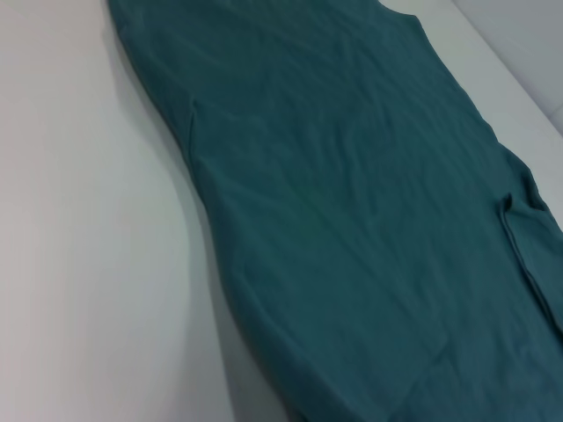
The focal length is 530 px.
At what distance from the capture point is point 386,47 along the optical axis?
67.6cm

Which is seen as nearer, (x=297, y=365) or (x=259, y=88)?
(x=297, y=365)

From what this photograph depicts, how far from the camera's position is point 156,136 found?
304 millimetres

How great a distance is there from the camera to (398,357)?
0.993ft

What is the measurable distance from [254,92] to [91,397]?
0.264 m

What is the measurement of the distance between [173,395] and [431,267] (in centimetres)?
23.5

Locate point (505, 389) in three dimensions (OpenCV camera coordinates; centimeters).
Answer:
(14.7, 11.2, 34.8)

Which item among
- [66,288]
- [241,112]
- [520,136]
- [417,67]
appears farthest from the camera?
[520,136]

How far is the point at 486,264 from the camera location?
0.443 m

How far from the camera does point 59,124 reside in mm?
266

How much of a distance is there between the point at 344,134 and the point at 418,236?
0.346 feet

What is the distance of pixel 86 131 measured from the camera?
0.273 m

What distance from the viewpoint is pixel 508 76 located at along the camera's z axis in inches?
41.64

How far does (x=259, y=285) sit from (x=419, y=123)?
364 mm

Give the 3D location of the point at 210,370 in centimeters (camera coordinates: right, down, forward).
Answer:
(-2.8, 6.6, 22.8)

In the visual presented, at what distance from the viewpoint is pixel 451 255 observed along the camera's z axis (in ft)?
1.374

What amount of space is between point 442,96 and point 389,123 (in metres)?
0.201

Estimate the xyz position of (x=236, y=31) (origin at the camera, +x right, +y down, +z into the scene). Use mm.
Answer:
(-33, -154, 451)

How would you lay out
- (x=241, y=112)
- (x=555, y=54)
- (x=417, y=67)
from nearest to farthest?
(x=241, y=112) < (x=417, y=67) < (x=555, y=54)

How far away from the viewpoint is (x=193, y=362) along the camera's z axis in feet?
0.738

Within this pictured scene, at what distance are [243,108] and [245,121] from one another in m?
0.015

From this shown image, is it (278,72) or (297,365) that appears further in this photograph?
(278,72)

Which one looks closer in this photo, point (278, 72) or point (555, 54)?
point (278, 72)
